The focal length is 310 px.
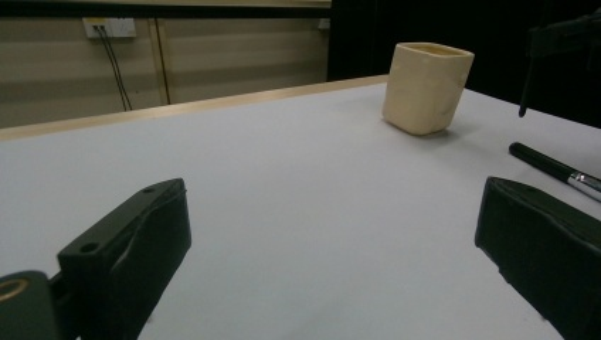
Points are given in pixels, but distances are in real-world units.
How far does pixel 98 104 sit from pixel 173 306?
1.375 metres

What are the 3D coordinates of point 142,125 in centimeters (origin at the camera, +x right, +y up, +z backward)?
(-20.1, 5.7, -38.9)

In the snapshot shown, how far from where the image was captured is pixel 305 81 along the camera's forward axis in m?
1.870

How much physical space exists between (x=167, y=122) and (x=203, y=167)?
12.6 centimetres

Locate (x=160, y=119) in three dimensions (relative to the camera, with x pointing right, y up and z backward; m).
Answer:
(-0.187, 0.068, -0.409)

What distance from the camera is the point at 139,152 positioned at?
1.097ft

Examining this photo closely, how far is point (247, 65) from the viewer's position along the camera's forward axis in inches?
62.97

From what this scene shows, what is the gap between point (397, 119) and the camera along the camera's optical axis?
0.432m

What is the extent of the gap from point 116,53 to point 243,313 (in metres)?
1.382

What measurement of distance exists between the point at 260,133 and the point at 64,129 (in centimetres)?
27.0

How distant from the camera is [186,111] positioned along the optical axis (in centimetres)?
49.7

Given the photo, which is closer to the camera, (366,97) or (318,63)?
(366,97)

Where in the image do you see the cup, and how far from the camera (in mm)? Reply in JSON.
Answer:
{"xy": [427, 85], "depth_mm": 384}

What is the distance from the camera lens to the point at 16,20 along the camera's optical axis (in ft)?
3.347

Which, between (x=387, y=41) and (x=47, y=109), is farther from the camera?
(x=387, y=41)

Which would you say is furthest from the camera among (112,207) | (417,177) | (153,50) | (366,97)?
(153,50)

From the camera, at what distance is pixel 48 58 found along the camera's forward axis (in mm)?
1111

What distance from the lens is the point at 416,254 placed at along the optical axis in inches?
9.38
